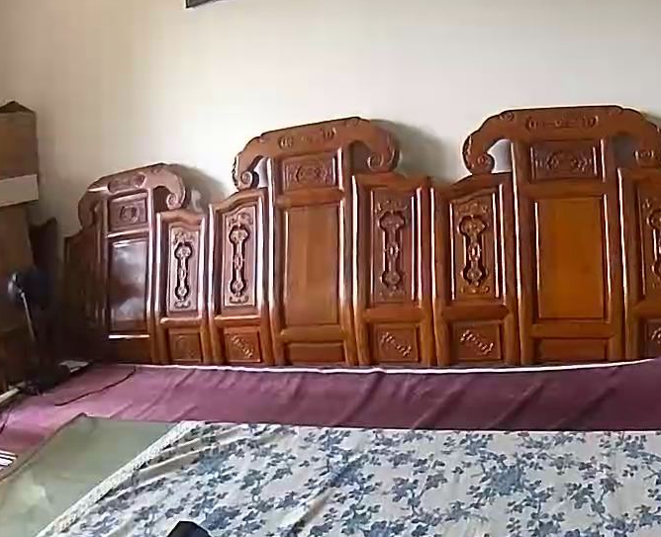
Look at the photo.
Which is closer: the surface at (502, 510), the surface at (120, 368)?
surface at (502, 510)
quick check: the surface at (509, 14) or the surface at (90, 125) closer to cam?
surface at (509, 14)
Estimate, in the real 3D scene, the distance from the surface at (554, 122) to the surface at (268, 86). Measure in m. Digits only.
0.85
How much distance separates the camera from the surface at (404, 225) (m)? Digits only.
1.62
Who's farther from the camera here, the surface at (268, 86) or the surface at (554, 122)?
surface at (268, 86)
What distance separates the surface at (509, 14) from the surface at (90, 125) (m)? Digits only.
1.50
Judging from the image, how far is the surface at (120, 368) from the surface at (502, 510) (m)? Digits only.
1.57
